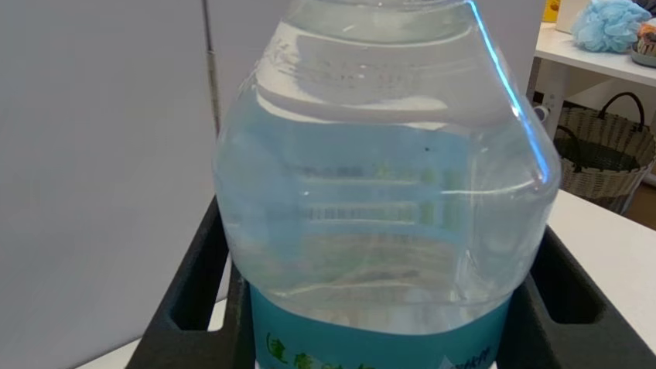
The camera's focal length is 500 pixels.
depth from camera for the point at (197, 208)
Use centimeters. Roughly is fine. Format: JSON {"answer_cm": 38}
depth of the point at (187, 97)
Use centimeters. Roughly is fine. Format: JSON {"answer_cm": 34}
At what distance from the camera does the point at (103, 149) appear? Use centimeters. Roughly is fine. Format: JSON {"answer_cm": 31}
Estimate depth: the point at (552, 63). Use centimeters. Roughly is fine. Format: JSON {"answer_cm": 119}
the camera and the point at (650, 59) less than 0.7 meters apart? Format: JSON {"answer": false}
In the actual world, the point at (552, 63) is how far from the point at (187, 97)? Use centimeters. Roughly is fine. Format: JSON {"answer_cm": 108}
